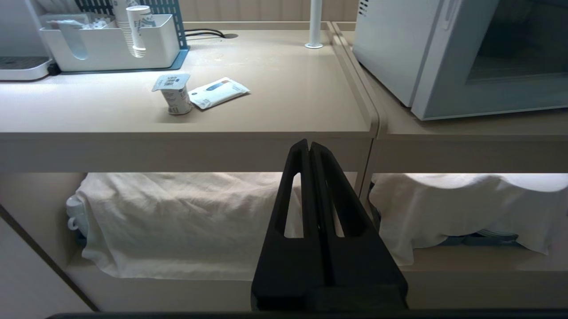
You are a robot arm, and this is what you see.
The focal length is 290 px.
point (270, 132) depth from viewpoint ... 20.4 in
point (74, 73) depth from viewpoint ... 29.1 in
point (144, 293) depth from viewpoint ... 36.0 in
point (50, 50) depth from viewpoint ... 27.8 in
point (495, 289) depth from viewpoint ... 36.1 in
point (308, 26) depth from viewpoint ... 40.7 in
